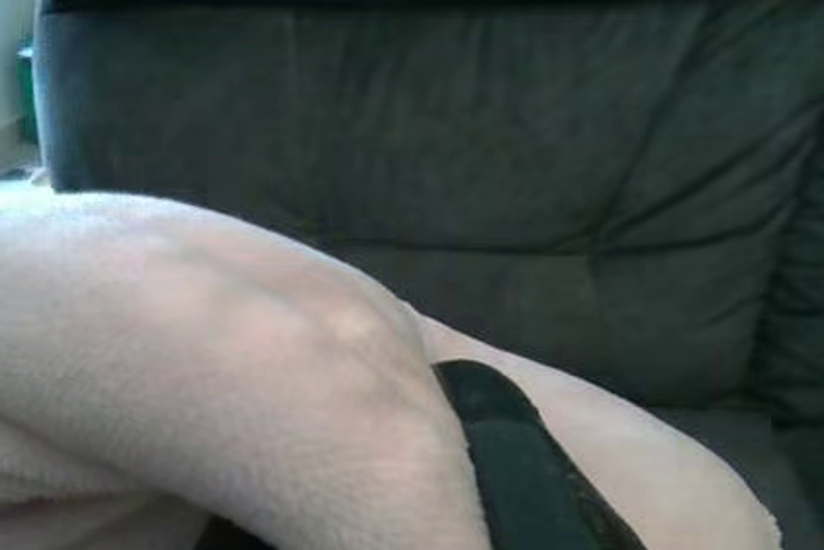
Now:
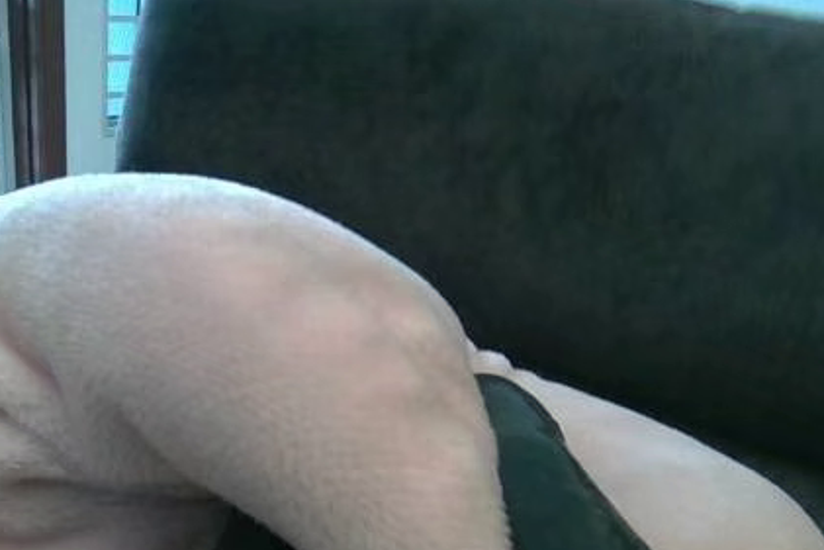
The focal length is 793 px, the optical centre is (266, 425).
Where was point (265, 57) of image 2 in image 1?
out of view
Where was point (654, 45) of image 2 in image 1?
out of view
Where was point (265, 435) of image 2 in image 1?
moved
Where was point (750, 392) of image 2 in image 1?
out of view
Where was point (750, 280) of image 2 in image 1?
out of view
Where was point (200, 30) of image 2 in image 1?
out of view
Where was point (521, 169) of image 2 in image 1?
out of view
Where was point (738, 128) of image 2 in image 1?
out of view
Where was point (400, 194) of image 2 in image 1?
out of view
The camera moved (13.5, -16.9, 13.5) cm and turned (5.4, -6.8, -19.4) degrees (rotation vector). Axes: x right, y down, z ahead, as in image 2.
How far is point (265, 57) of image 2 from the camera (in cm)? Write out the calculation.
Same point in image 1: out of view, so can't triangulate
Estimated depth ≈ 51.8 cm
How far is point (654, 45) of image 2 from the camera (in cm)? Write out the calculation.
Same point in image 1: out of view, so can't triangulate
Estimated depth ≈ 41.2 cm
